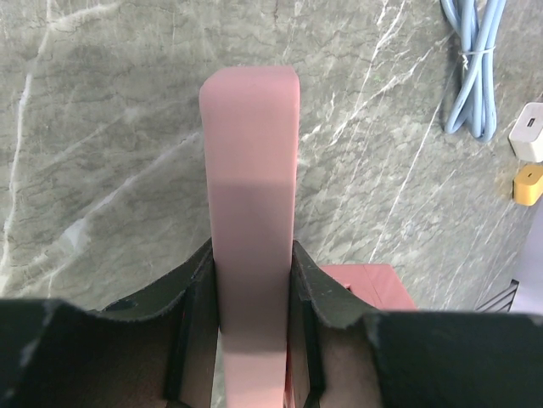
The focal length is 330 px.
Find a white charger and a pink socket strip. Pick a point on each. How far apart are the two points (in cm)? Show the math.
White charger: at (527, 133), depth ≈ 40.2 cm
Pink socket strip: at (249, 104), depth ≈ 8.8 cm
Gap in the image plane ≈ 32.6 cm
Depth gap = 40.2 - 8.8 = 31.4 cm
Distance = sqrt(gap in the image plane^2 + depth gap^2) = sqrt(32.6^2 + 31.4^2) = 45.3 cm
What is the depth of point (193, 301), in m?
0.080
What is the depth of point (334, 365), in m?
0.030
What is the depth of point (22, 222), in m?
0.149
